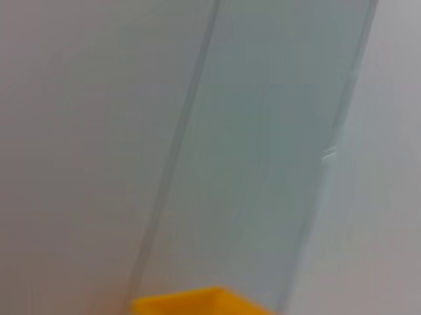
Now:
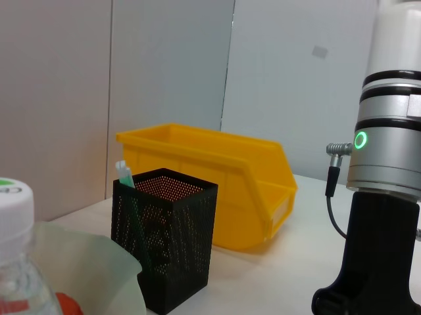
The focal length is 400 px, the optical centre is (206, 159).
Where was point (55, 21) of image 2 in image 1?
[81, 146]
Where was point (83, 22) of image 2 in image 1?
[119, 151]
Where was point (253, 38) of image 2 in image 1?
[329, 194]
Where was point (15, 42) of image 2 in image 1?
[15, 165]
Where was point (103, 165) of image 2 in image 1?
out of view
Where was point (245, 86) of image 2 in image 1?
[312, 249]
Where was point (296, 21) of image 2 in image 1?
[385, 185]
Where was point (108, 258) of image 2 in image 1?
out of view
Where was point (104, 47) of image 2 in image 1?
[140, 183]
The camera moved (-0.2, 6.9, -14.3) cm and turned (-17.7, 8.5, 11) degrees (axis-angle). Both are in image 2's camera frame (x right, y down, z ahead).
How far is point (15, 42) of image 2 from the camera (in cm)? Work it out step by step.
In image 1: (15, 165)
Lens distortion: small
Corrected for the turn = (15, 165) rotated by (17.7, -8.5, -11) degrees = (-79, 81)
Shift in x = -79 − 15 = -94 px
Pixels from centre = -79 − 206 = -285 px
Depth = (focal length × move right − pixels from centre × move ahead) ÷ shift = (400 × (-0.2) − (-285) × (-14.3)) ÷ (-94) = (-80 − 4075.5) ÷ (-94) = -4155.5 ÷ (-94) = 44.2 cm
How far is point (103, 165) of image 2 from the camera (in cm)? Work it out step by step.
In image 1: out of view, so can't triangulate
Depth by eye ≈ 60.3 cm
